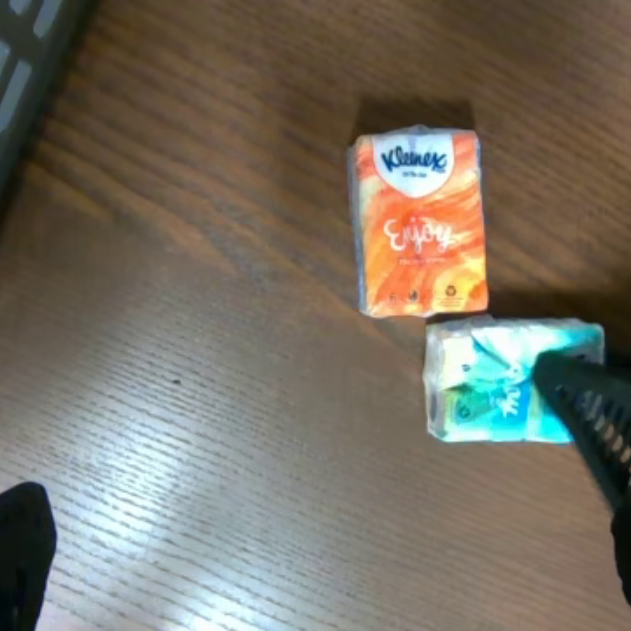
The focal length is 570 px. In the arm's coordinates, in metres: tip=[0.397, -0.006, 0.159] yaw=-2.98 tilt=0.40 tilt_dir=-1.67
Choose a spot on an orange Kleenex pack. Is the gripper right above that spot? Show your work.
Orange Kleenex pack: at (416, 163)
Spot straight below the gripper: (287, 366)
Error right in the image ≈ 0.050 m
Error up in the image ≈ 0.087 m
Image right, in the arm's axes = (cos(yaw), sin(yaw)) = (cos(-2.98), sin(-2.98)) = (-0.987, -0.161)
Image up, in the arm's axes = (-sin(yaw), cos(yaw)) = (0.161, -0.987)
Move = error right × image right + error up × image up = 0.050 × (-0.987, -0.161) + 0.087 × (0.161, -0.987) = (-0.035, -0.094) m
Target = tip + move = (0.397, -0.006) + (-0.035, -0.094) = (0.362, -0.100) m
Distance to move = √((-0.035)² + (-0.094)²) = 0.100 m
Lined up (within 0.02 m)? 0.100 ≥ 0.02, so no
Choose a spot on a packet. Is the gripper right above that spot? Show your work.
Packet: at (486, 405)
Spot straight below the gripper: (287, 366)
Error right in the image ≈ 0.081 m
Error up in the image ≈ -0.011 m
Image right, in the arm's axes = (cos(yaw), sin(yaw)) = (cos(-2.98), sin(-2.98)) = (-0.987, -0.161)
Image up, in the arm's axes = (-sin(yaw), cos(yaw)) = (0.161, -0.987)
Move = error right × image right + error up × image up = 0.081 × (-0.987, -0.161) + (-0.011) × (0.161, -0.987) = (-0.082, -0.002) m
Target = tip + move = (0.397, -0.006) + (-0.082, -0.002) = (0.315, -0.008) m
Distance to move = √((-0.082)² + (-0.002)²) = 0.082 m
Lined up (within 0.02 m)? 0.082 ≥ 0.02, so no
